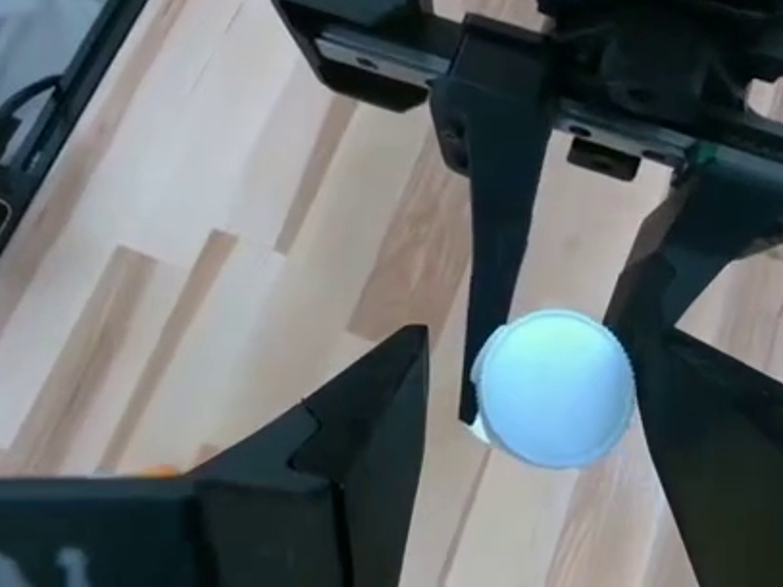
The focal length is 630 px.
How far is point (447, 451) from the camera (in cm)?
30.7
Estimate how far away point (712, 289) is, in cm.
33.1
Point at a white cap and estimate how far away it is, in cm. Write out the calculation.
Position in the image: (551, 368)
Endpoints: (554, 310), (554, 466)
Size in the image = 466 - 310 = 156 px
Actual size: about 2.6 cm
Depth = focal length * actual size / size in the image = 630 * 2.6 / 156 = 10.5 cm
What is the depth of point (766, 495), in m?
0.066
